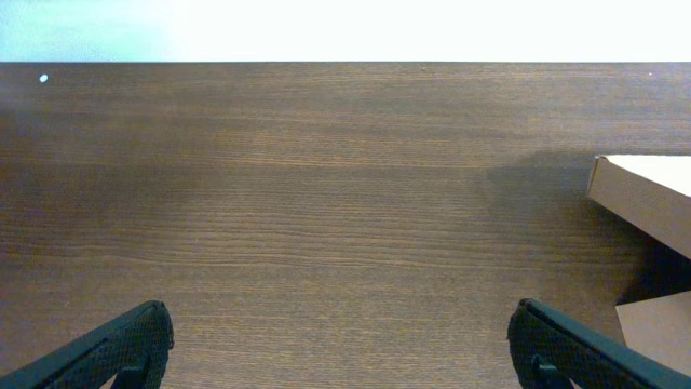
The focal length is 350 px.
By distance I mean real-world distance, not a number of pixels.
distance between the spot at pixel <84, 57> and the spot at pixel <531, 224>: 55.9 cm
3D distance between the spot at pixel <337, 24> and the spot at pixel <645, 152>: 35.7 cm
lens-to-spot at pixel <90, 152> distance: 38.5 cm
distance camera to the spot at pixel <645, 152>: 36.5 cm
depth of the spot at pixel <531, 224>: 33.3 cm
the spot at pixel <322, 227>-to-spot at pixel <84, 57> depth gap: 10.3 cm
3D distance between the spot at pixel <322, 227> and the spot at pixel <660, 84>: 42.6 cm
